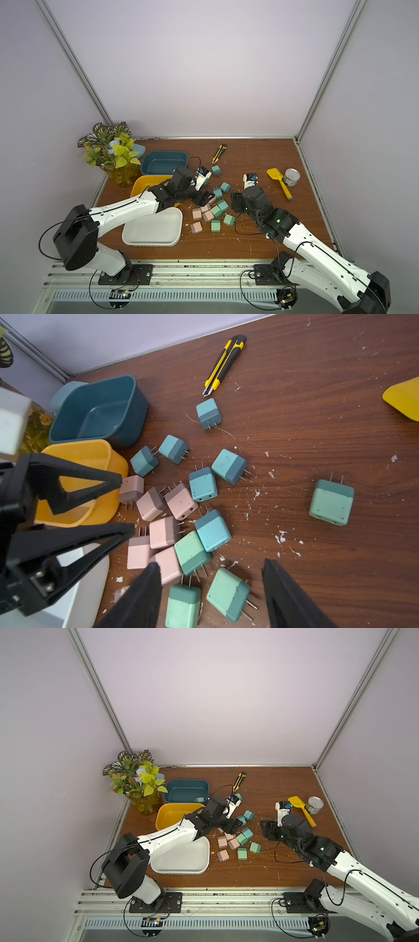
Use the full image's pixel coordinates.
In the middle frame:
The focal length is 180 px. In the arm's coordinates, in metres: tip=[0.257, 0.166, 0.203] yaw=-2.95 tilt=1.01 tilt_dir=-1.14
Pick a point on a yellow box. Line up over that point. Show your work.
Yellow box: pixel (109, 501)
Going straight down, the gripper lands at: (253, 574)
Offset right in the image ~ -0.255 m
Offset up in the image ~ 0.115 m
Image right, in the arm's axes = (cos(yaw), sin(yaw)) = (cos(-2.95), sin(-2.95)) = (-0.982, -0.190)
Image up, in the arm's axes = (-sin(yaw), cos(yaw)) = (0.190, -0.982)
Move = offset right * image right + offset up * image up = -0.255 * (-0.982, -0.190) + 0.115 * (0.190, -0.982) = (0.272, -0.064) m
New position = tip + move = (0.257, 0.166) + (0.272, -0.064) = (0.529, 0.102) m
Length of the move = sqrt(0.272**2 + (-0.064)**2) = 0.279 m
Already lined up (within 0.02 m)? 0.279 >= 0.02, so no
